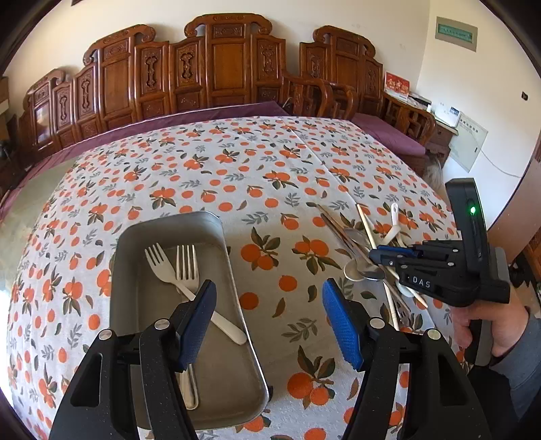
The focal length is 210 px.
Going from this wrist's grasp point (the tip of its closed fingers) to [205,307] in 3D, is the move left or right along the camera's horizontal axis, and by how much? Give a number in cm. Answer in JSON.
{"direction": "left", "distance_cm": 3.3}

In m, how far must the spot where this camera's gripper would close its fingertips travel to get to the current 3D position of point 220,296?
0.103

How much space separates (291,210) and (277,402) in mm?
255

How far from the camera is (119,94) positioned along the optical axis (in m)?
0.797

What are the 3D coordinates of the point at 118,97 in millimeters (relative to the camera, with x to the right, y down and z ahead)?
(-914, -800, 808)

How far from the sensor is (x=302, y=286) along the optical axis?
0.754 feet

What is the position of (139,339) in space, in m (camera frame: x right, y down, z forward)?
(-0.055, 0.046, 0.066)

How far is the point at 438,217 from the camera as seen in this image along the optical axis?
343 mm

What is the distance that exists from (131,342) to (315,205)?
303 millimetres

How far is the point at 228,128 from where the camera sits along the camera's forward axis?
0.521m

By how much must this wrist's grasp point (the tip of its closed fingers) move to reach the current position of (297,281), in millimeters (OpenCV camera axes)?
(31, 25, 103)

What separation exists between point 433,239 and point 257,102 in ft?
3.927

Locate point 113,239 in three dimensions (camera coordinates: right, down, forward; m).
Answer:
(-0.237, 0.013, 0.248)

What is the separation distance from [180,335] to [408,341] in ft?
0.305

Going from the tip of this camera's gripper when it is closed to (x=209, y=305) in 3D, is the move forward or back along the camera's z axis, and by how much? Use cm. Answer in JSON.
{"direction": "back", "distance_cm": 2.8}

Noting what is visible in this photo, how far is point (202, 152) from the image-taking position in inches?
16.65

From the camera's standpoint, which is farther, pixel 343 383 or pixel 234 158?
pixel 234 158

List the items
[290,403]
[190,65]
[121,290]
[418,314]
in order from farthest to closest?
[190,65], [418,314], [121,290], [290,403]

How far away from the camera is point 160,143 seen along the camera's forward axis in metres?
0.456

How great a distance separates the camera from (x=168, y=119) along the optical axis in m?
0.895

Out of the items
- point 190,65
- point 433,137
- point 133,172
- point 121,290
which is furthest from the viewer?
point 433,137

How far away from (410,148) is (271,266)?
3.705ft

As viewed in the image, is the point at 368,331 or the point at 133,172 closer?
the point at 368,331

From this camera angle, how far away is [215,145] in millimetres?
448

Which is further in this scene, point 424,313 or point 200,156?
point 200,156

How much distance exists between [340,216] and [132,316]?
0.314 metres

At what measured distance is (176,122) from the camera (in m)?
0.868
